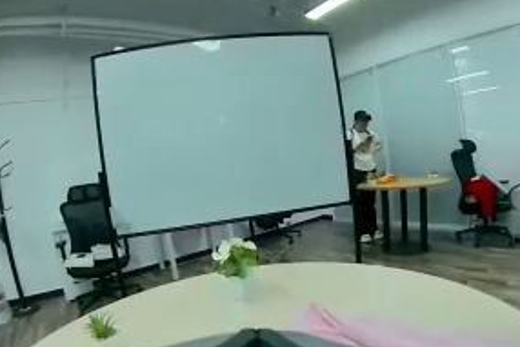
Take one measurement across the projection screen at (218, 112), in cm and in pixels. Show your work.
Actual size: about 89.6 cm
Edge pixels: (208, 38), (233, 222)
Size in the image = sqrt((233 - 208)^2 + (222 - 38)^2) = 186 px
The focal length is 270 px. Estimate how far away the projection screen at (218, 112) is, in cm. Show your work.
Depth = focal length * actual size / size in the image = 270 * 89.6 / 186 = 130.1 cm
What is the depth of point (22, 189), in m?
2.290
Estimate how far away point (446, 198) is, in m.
2.922
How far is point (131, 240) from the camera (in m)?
3.001
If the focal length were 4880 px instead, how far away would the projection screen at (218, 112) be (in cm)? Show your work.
Depth = focal length * actual size / size in the image = 4880 * 89.6 / 186 = 2350.8 cm
